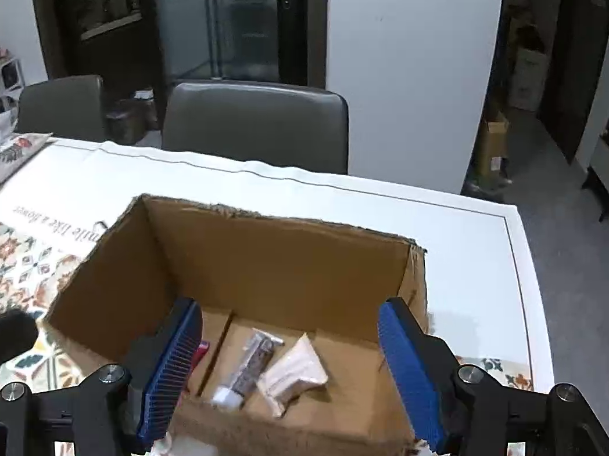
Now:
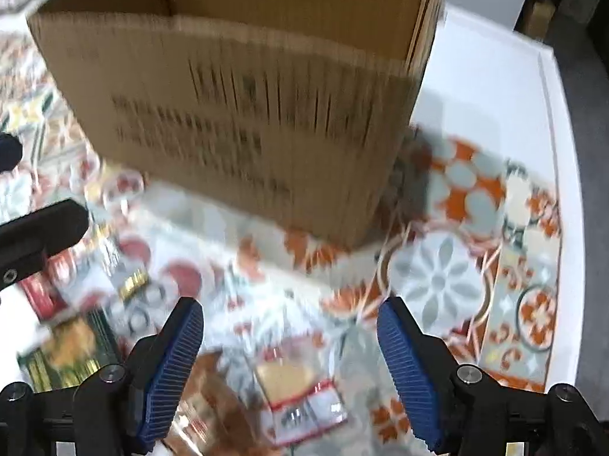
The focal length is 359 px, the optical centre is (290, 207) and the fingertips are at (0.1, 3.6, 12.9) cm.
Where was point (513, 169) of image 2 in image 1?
[490, 367]
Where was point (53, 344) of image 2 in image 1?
out of view
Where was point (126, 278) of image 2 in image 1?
out of view
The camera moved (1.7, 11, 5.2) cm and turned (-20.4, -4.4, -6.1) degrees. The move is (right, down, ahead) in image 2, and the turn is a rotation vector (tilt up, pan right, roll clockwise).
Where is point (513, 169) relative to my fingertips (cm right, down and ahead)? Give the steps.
Match in image 1: (490, 367)
Lens distortion: too large to triangulate
Depth by eye ~ 28.3 cm
Right of the camera ~ 20.6 cm
Down from the camera ~ -3.5 cm
From the fingertips = (right, down, depth) - fingertips = (20.6, -3.5, 28.3) - (0.1, 3.6, 12.9) = (20.5, -7.1, 15.4) cm
Would the fingertips close on that exact spot? no
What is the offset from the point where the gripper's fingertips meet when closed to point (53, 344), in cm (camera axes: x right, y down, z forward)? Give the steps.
Match in image 1: out of view, so can't triangulate
Depth by eye ~ 18.6 cm
Right of the camera ~ -15.6 cm
Down from the camera ~ 9.1 cm
From the fingertips = (right, down, depth) - fingertips = (-15.6, 9.1, 18.6) - (0.1, 3.6, 12.9) = (-15.7, 5.5, 5.7) cm
Would the fingertips close on that exact spot? no
